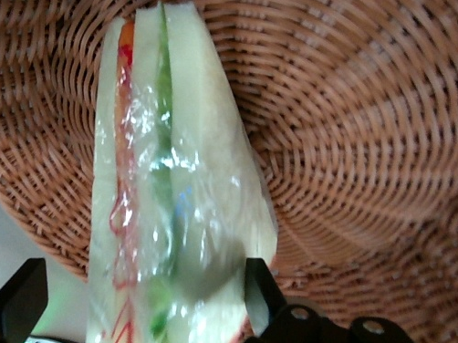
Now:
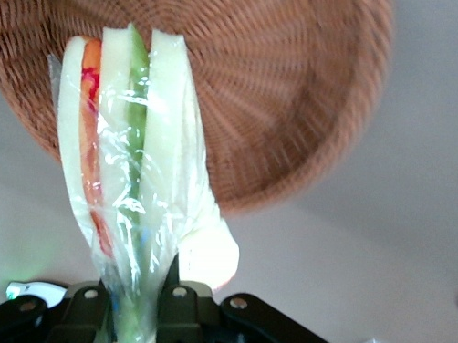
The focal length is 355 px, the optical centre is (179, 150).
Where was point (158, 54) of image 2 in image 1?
moved
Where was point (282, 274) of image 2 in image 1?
out of view
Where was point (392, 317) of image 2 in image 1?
out of view
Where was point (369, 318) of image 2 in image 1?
out of view
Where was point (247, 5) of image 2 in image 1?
[365, 102]
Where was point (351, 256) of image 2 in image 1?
out of view
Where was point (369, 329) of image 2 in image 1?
out of view
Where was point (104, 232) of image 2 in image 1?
moved
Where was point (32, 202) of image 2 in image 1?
hidden
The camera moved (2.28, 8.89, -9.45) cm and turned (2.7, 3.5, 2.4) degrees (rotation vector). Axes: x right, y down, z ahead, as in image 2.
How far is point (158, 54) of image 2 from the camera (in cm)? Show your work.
In image 1: it moved, so can't triangulate
Depth by eye ≈ 12.3 cm
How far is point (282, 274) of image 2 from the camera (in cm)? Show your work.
In image 1: out of view, so can't triangulate
Depth by eye ≈ 43.7 cm
